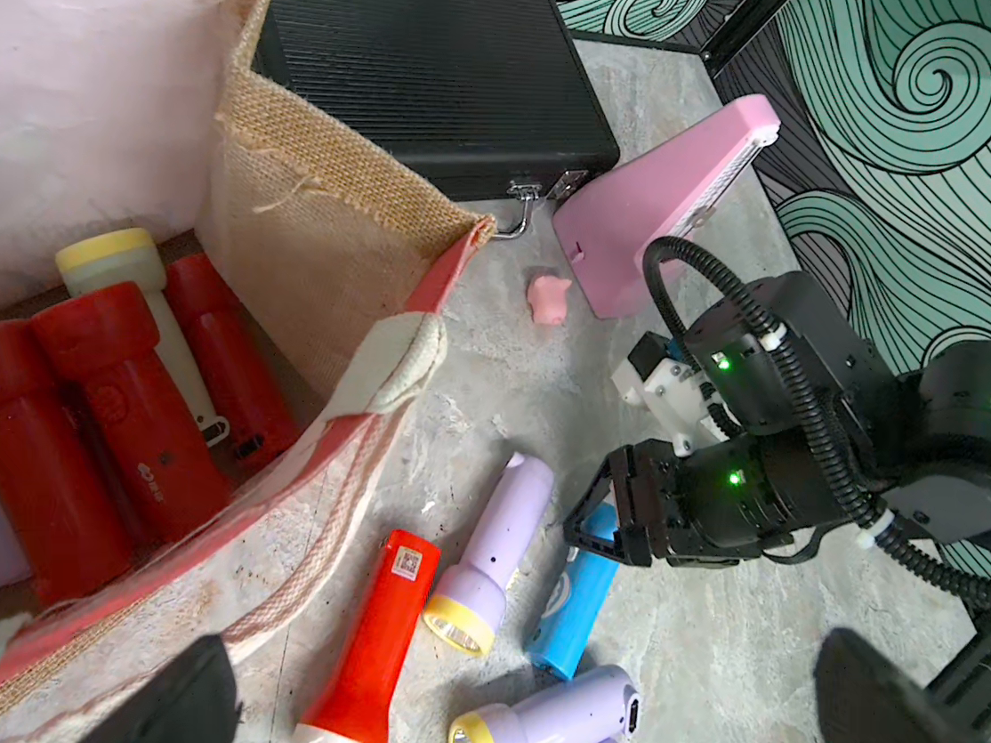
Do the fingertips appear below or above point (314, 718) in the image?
In the image, the fingertips are above point (314, 718).
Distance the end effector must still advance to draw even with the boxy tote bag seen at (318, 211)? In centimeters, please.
The boxy tote bag seen at (318, 211): 17 centimeters.
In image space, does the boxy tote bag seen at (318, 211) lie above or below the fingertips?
In the image, the boxy tote bag seen at (318, 211) is above the fingertips.
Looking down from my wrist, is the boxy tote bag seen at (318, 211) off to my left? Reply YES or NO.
YES
